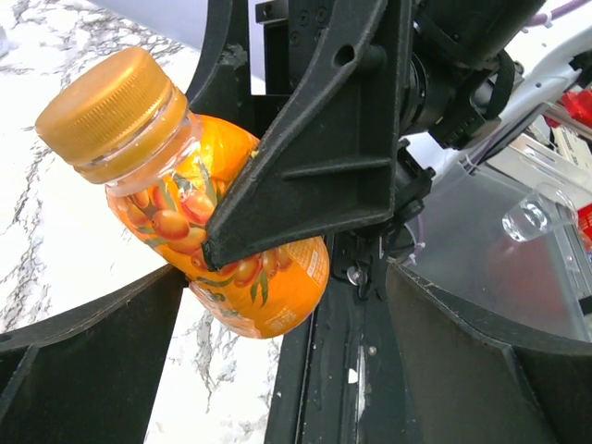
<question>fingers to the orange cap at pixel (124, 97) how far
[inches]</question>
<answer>Distance is 3.4 in.</answer>
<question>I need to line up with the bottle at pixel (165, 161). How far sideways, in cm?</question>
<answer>Looks like 3.3 cm left.</answer>
